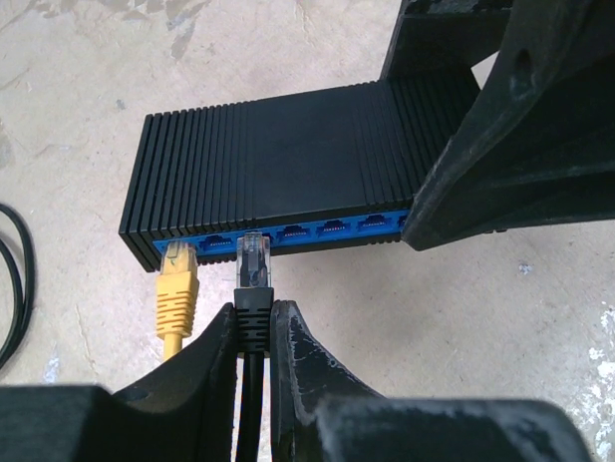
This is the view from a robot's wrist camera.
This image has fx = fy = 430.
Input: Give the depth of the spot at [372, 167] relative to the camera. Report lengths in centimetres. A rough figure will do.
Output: 16 centimetres
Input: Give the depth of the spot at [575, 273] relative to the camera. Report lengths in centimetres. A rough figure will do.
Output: 23 centimetres
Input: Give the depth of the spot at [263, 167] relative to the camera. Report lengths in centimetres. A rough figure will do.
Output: 16 centimetres
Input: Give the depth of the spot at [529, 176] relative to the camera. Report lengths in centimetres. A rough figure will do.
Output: 12 centimetres
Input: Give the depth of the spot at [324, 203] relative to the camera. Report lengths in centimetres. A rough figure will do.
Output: 15 centimetres
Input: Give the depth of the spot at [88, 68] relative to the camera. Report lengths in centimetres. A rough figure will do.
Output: 33 centimetres
